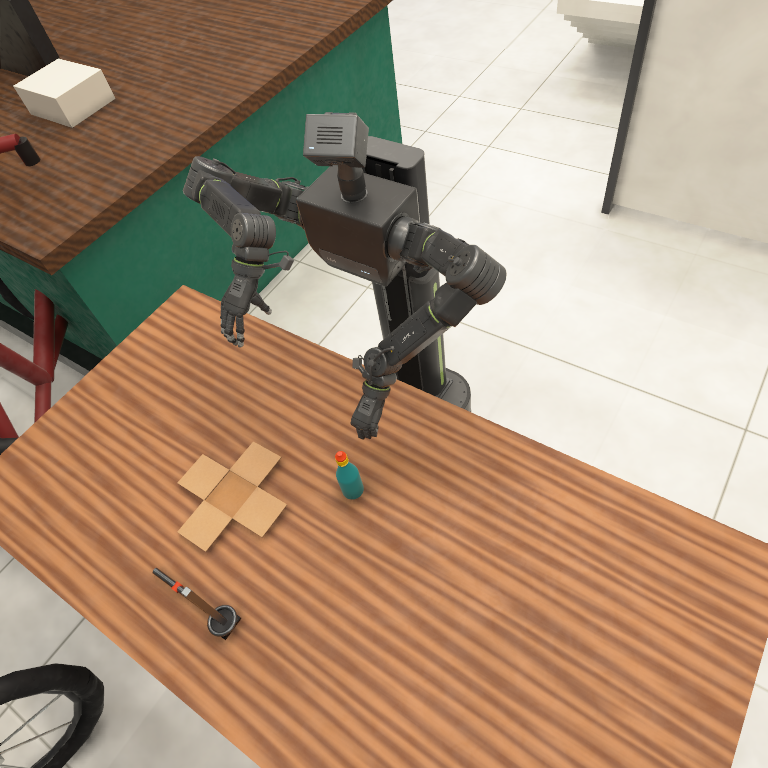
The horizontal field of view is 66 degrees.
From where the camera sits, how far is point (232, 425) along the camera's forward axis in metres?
1.69

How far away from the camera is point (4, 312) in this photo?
3117 millimetres

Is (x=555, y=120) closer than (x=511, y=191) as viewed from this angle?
No

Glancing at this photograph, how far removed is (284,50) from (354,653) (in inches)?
101.76

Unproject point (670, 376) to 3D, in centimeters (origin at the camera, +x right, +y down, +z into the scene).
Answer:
(121.1, -3.2, 251.9)

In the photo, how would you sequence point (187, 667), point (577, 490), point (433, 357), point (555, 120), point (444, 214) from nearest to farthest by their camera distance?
point (187, 667)
point (577, 490)
point (433, 357)
point (444, 214)
point (555, 120)

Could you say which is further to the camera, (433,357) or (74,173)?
(74,173)

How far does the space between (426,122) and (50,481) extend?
3235 mm

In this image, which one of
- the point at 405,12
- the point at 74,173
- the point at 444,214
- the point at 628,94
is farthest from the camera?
the point at 405,12

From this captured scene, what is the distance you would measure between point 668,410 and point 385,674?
171.9 centimetres

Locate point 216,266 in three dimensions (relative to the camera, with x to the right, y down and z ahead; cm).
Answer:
(-78.7, -55.2, 280.0)

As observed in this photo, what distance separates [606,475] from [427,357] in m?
0.81

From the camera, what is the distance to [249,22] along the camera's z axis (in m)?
2.96

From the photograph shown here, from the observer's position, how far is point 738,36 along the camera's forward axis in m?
2.30

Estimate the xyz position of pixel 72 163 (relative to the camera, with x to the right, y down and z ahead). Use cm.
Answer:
(-123.9, -87.7, 237.1)

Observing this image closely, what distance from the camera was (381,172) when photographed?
5.083ft

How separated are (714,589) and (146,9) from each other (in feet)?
12.22

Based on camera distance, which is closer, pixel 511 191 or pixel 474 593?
pixel 474 593

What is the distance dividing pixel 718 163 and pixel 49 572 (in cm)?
301.3

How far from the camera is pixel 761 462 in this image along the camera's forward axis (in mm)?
2244

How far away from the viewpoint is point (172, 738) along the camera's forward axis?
6.360ft

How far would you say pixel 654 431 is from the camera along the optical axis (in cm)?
237.6

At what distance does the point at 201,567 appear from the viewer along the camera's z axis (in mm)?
1446
